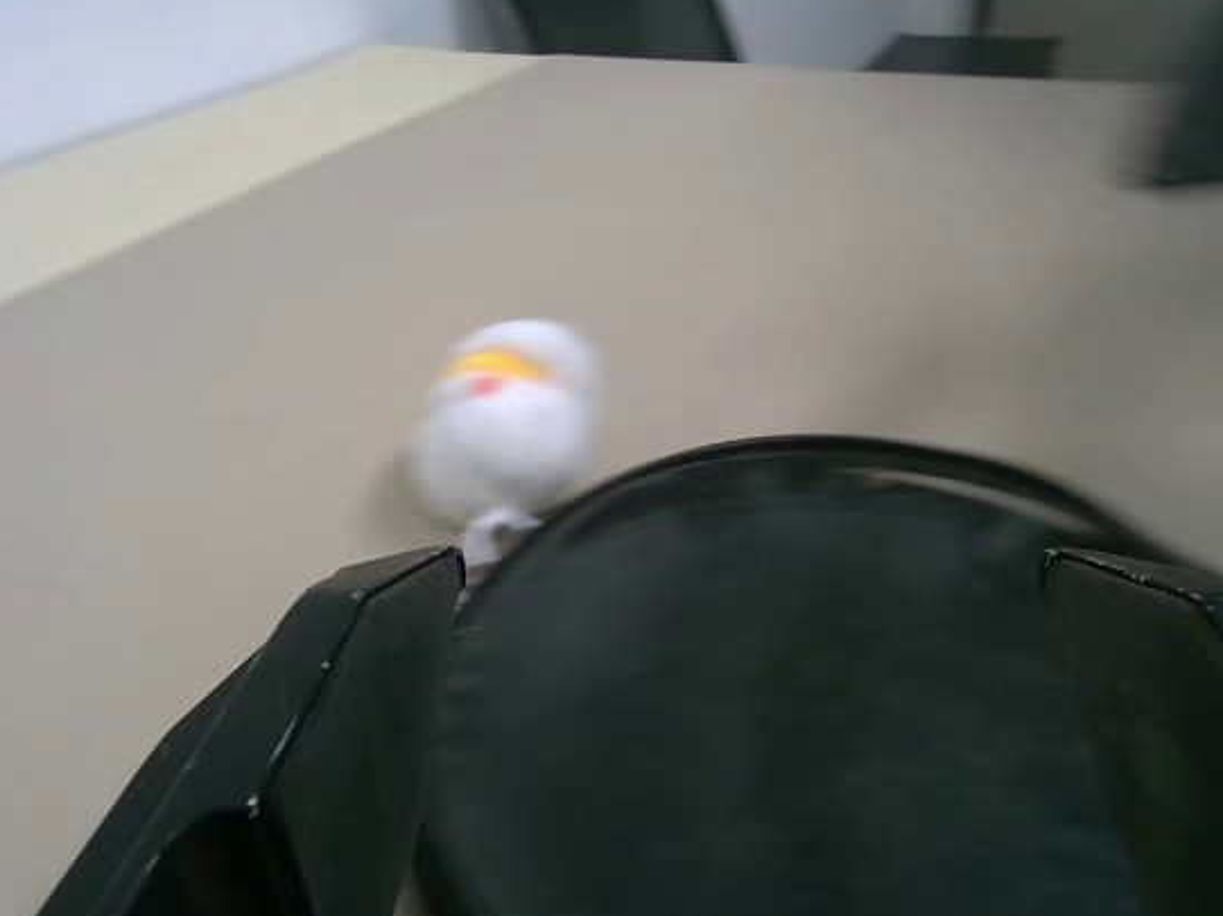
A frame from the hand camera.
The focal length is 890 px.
Physically, the small white plush duck charm at pixel 505,435 is about 7.2 centimetres in length.
The small white plush duck charm at pixel 505,435 lies at roughly 25.2 centimetres from the camera.
The physical width of the small white plush duck charm at pixel 505,435 comes out to 4.8 centimetres.
